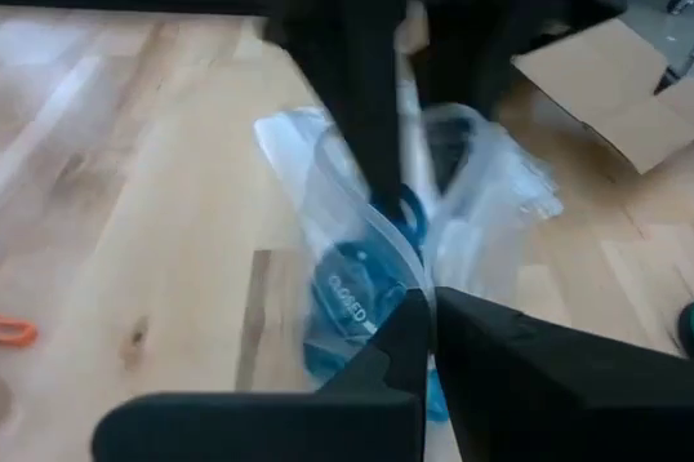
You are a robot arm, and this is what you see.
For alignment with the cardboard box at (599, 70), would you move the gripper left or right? right
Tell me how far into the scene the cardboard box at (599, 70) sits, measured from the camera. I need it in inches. 13.3
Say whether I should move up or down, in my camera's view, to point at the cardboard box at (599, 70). up
